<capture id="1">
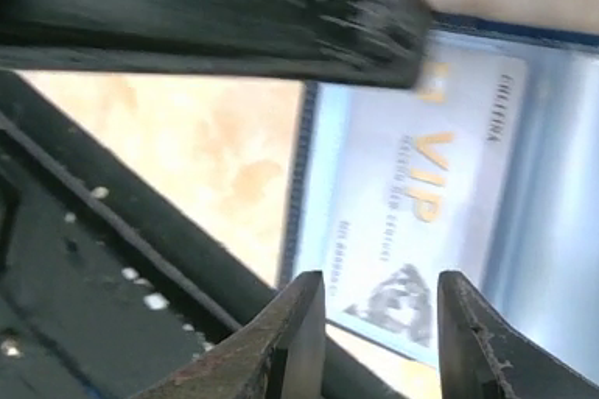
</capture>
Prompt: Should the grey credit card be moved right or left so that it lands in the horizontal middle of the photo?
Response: left

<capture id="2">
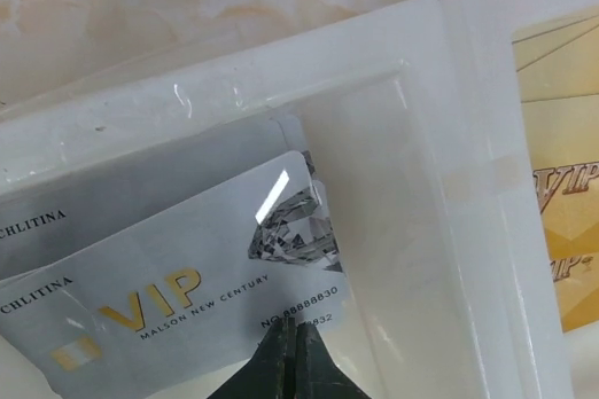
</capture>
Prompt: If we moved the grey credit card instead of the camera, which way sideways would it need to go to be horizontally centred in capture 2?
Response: right

